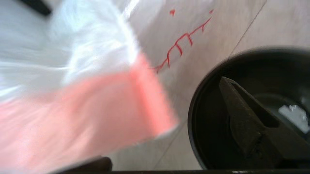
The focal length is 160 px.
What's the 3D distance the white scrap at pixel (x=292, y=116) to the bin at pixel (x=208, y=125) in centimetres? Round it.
22 cm.
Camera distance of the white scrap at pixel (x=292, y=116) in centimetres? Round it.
38 cm.
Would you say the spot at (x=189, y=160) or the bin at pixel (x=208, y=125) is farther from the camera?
The spot at (x=189, y=160).
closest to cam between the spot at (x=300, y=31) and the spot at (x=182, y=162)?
The spot at (x=300, y=31).
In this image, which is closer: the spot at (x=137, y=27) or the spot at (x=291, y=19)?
The spot at (x=291, y=19).
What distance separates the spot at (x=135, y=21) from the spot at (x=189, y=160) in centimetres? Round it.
56 cm.
